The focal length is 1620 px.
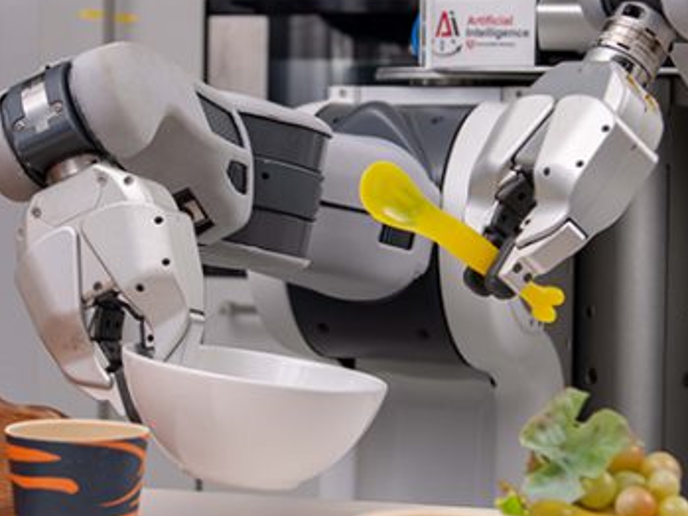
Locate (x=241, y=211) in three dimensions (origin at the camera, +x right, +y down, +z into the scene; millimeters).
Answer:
(-78, -35, 1228)

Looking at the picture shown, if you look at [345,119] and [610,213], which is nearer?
[610,213]

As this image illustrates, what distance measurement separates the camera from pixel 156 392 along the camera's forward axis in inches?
36.0

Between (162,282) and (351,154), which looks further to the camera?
(351,154)

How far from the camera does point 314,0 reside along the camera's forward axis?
2.81m

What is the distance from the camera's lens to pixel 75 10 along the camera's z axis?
2.80m

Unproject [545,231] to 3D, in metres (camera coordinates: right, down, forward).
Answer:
(0.12, -0.02, 0.98)

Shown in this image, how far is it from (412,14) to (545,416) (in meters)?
2.11

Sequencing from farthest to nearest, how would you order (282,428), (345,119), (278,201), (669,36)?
(345,119)
(278,201)
(669,36)
(282,428)

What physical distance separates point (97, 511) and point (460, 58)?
831mm

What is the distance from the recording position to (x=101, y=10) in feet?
9.15

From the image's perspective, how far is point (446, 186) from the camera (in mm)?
1495

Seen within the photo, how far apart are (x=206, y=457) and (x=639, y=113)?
0.35 meters

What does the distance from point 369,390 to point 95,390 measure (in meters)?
0.21

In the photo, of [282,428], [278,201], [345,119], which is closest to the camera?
[282,428]

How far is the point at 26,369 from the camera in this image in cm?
314

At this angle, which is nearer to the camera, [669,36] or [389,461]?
[669,36]

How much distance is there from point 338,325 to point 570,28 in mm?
357

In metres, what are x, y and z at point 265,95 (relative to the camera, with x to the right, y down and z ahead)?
(-0.14, -0.28, 2.79)

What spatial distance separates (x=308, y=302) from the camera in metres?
1.56

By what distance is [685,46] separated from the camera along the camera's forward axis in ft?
3.89

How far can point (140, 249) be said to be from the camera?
1013 mm

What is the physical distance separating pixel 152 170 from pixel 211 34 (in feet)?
5.48
